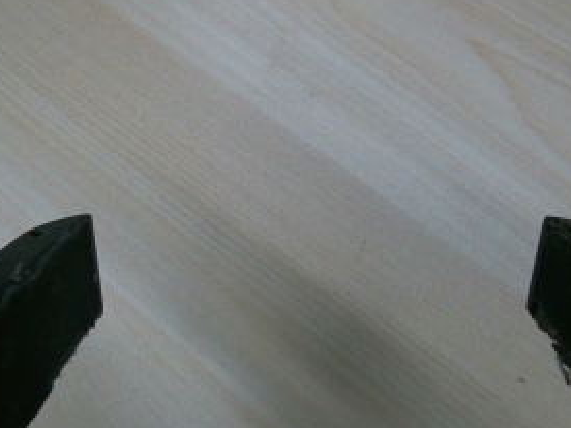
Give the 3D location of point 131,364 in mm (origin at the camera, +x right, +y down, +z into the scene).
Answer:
(-50, 49, 145)

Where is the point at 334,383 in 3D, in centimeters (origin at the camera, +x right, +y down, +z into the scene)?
(1.5, 5.3, 14.2)

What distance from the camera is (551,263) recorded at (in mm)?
82

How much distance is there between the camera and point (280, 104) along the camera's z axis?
0.163 metres

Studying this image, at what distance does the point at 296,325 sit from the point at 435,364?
4.5cm

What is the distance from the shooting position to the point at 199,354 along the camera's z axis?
0.475ft

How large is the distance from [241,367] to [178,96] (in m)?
0.098

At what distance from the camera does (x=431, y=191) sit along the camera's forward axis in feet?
0.507

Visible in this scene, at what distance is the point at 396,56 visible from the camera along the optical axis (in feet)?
0.544

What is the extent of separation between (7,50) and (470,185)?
18.2 cm

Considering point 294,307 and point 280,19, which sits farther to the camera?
point 280,19

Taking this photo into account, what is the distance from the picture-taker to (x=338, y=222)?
0.153 metres

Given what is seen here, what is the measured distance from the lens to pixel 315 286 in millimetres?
149

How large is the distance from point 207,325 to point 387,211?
71 millimetres

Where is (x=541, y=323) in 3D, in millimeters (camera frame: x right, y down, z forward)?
(48, 21, 86)

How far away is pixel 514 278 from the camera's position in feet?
0.484

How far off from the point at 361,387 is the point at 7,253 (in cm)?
10.8

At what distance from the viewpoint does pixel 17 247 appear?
75mm

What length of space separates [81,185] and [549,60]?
175 millimetres

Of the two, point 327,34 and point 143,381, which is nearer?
point 143,381
